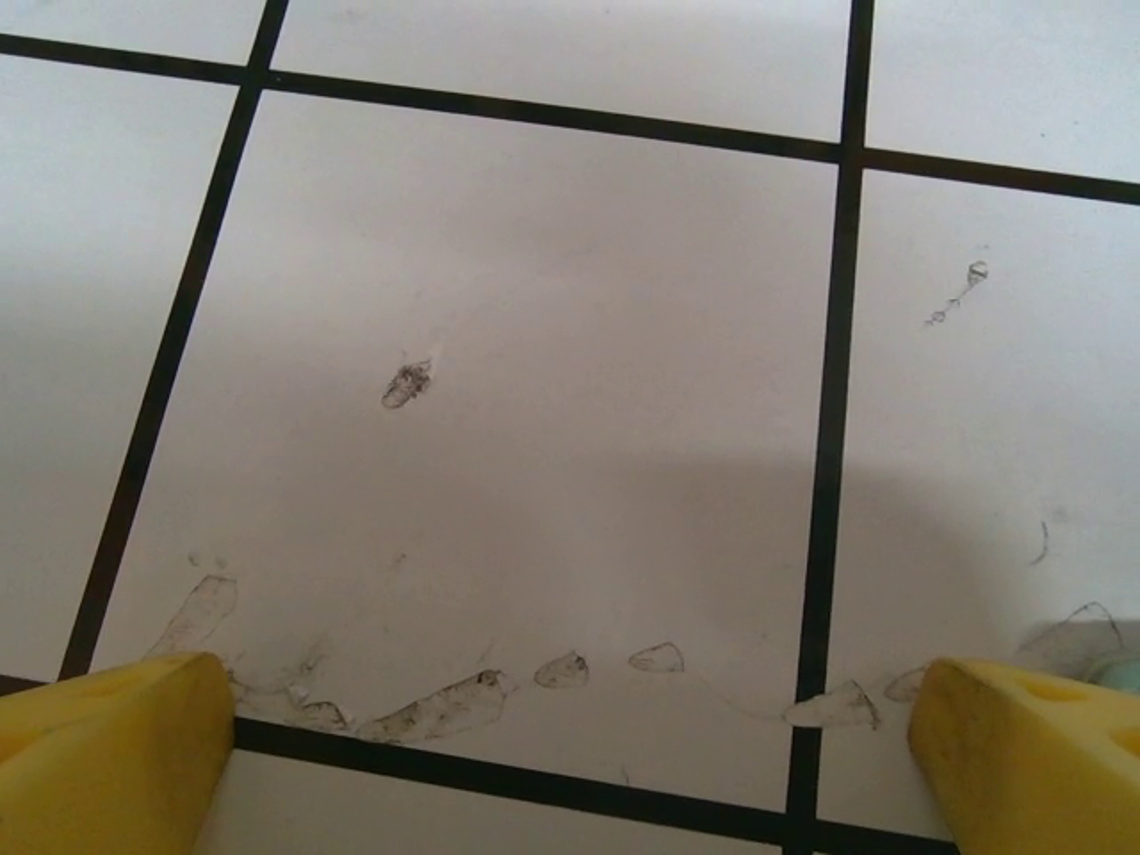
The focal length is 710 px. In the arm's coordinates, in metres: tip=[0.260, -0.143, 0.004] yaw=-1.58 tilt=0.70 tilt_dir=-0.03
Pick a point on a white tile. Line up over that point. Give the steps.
White tile: pixel (738, 63)
Where the gripper would land: (577, 687)
Error right in the image: about 0.027 m
Error up in the image: about 0.098 m
Image right, in the arm's axes = (cos(yaw), sin(yaw)) = (cos(-1.58), sin(-1.58)) = (-0.009, -1.000)
Image up, in the arm's axes = (-sin(yaw), cos(yaw)) = (1.000, -0.009)
Move = error right * image right + error up * image up = 0.027 * (-0.009, -1.000) + 0.098 * (1.000, -0.009) = (0.098, -0.028) m
Target = tip + move = (0.260, -0.143) + (0.098, -0.028) = (0.358, -0.171) m
Distance to move = sqrt(0.098^2 + (-0.028)^2) = 0.102 m
Lined up before the move (within 0.02 m)? 0.102 >= 0.02, so no
